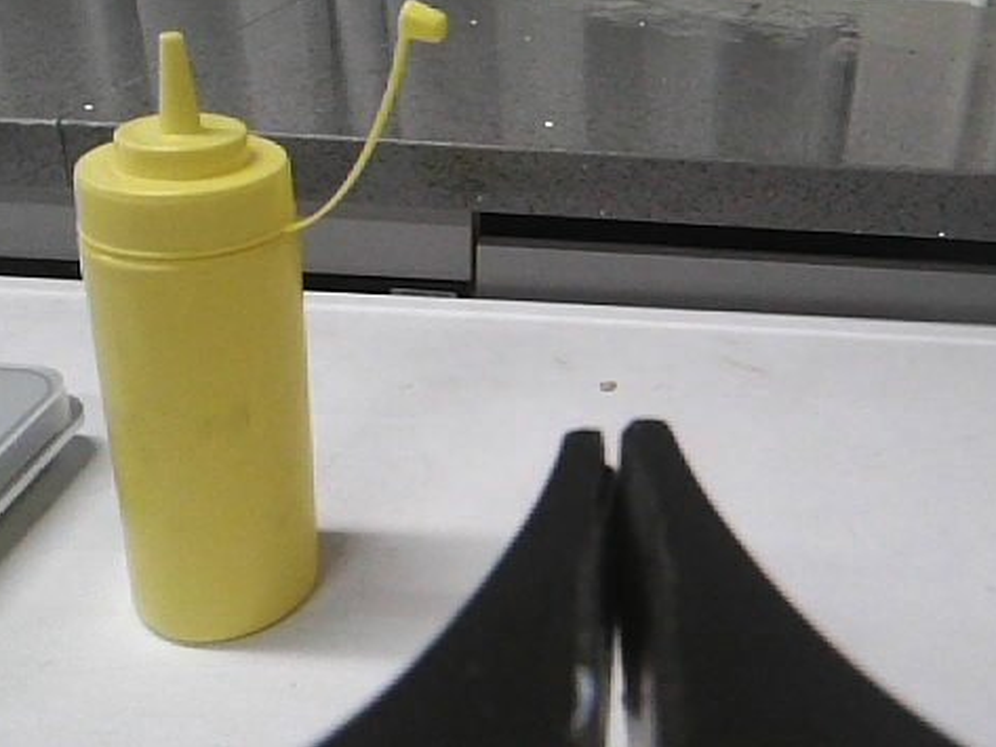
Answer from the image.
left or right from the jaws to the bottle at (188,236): left
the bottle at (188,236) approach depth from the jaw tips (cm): 17.7
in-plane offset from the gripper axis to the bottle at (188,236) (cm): 12.4 to the left, 3.7 down
